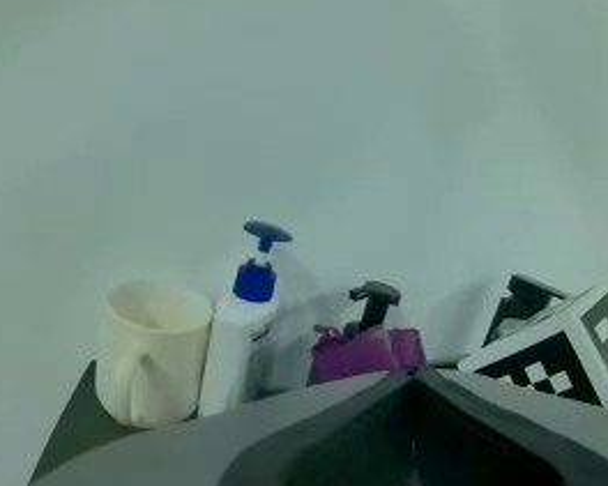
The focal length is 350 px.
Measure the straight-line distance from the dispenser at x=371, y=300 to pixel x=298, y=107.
19.3 centimetres.
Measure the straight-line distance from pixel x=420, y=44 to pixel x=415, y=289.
26.7 centimetres.
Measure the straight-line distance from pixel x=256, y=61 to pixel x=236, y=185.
11.1 centimetres.
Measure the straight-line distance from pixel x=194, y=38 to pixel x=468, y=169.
30.4 centimetres.
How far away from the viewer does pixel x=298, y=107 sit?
30.2 centimetres.
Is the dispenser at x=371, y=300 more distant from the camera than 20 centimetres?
Yep.
